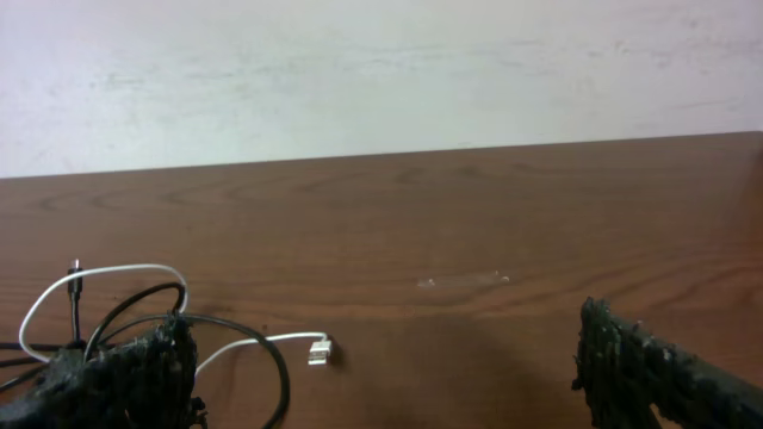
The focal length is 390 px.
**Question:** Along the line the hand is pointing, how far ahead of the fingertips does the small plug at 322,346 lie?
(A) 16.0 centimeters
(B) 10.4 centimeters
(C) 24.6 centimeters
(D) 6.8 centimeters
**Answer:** A

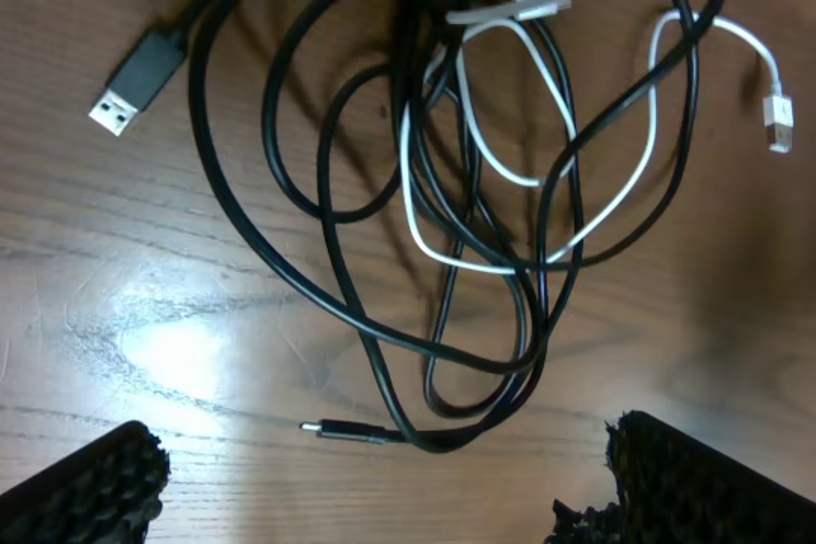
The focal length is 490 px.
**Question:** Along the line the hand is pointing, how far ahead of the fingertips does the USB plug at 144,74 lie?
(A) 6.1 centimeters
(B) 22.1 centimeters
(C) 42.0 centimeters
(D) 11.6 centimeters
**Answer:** D

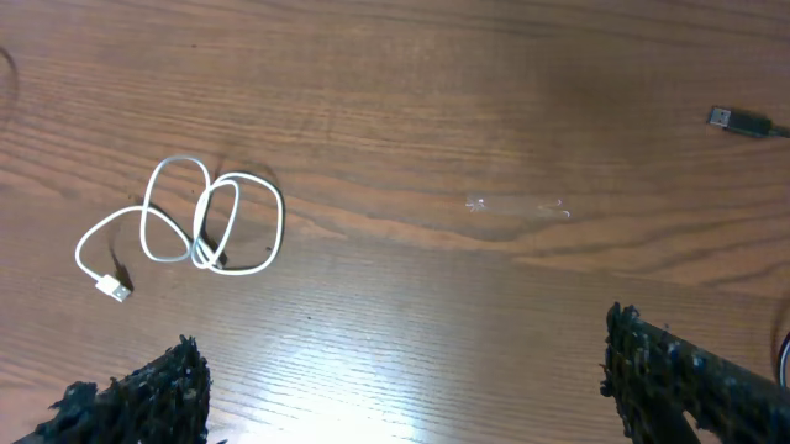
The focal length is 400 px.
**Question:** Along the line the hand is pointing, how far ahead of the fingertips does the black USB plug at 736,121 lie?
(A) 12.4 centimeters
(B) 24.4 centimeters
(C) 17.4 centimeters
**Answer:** B

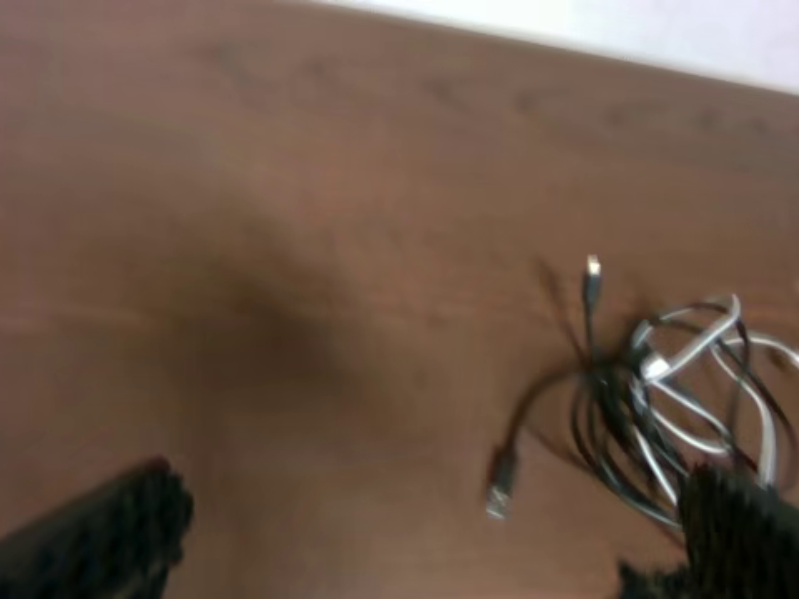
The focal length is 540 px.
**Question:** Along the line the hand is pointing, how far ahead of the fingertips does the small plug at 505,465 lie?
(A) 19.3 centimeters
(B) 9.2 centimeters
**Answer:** A

